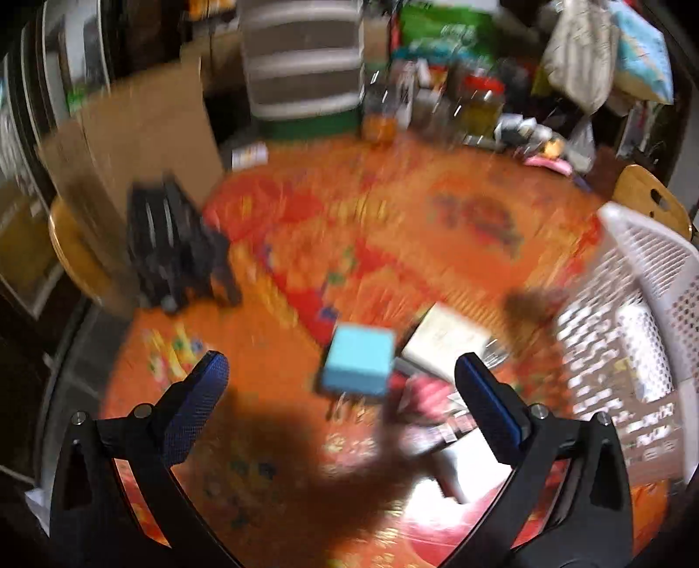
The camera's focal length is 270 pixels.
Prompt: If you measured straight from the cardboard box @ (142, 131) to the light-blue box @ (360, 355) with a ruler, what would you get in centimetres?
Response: about 30.0 cm

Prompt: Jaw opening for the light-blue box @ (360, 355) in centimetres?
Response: about 4.2 cm

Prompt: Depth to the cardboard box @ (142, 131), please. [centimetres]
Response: about 19.1 cm

